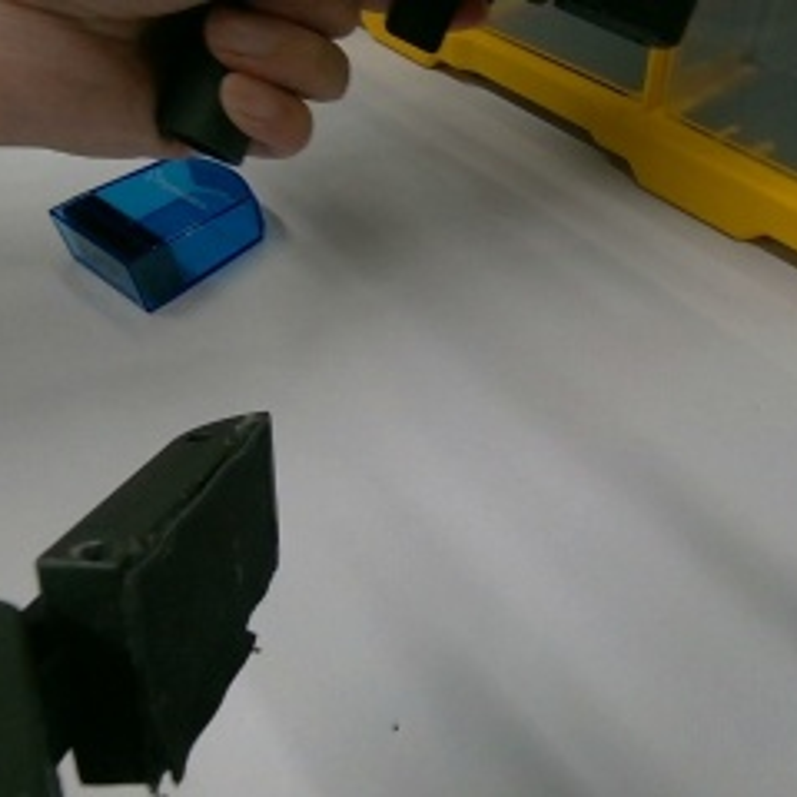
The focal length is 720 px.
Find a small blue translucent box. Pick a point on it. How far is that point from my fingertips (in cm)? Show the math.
Where the fingertips would meet: pixel (537, 453), depth: about 11.2 cm
Small blue translucent box: pixel (167, 224), depth: about 25.2 cm
Ahead = object depth - fingertip depth = 25.2 - 11.2 = 14.0 cm
Right of the fingertips: about -11.8 cm
Down from the fingertips: about -7.0 cm
Total distance = sqrt(ahead^2 + right^2 + down^2) = sqrt(14.0^2 + (-11.8)^2 + (-7.0)^2) = 19.6 cm
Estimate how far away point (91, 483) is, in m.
0.203
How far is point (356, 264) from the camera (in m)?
0.261
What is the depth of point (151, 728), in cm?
6.7
